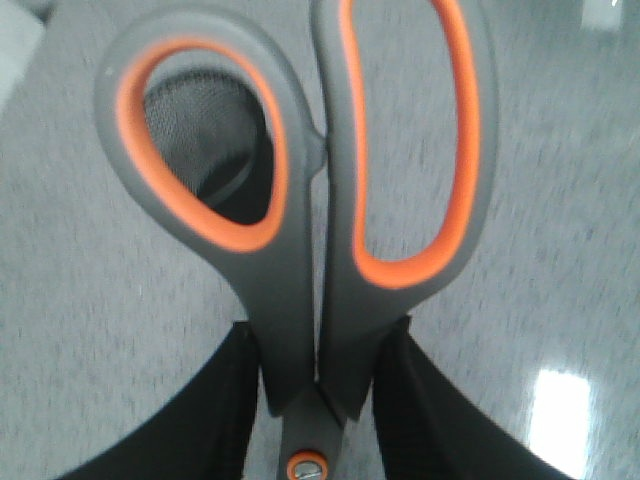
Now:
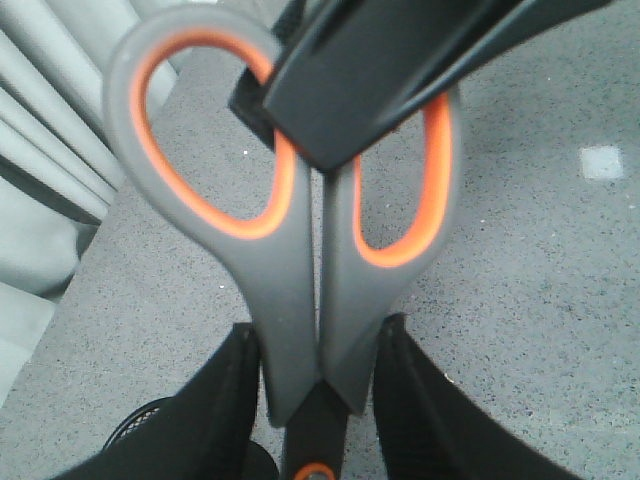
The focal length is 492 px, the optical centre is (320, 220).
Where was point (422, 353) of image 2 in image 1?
on the gripper
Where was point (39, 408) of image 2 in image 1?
[48, 124]
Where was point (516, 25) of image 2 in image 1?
moved
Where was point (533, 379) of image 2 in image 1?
[563, 109]
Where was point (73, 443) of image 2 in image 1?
[89, 155]
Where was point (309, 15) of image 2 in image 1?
moved
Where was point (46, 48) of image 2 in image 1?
out of view
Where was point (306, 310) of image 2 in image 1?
moved
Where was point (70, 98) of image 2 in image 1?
out of view
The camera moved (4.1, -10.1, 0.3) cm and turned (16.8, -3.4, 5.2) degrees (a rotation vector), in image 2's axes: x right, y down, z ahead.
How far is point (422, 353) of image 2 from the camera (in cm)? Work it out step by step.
Same point in image 1: it moves with the camera, so can't triangulate
Depth ≈ 9.8 cm
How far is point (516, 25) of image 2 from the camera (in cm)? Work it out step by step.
Same point in image 1: it moved, so can't triangulate
Depth ≈ 8.7 cm
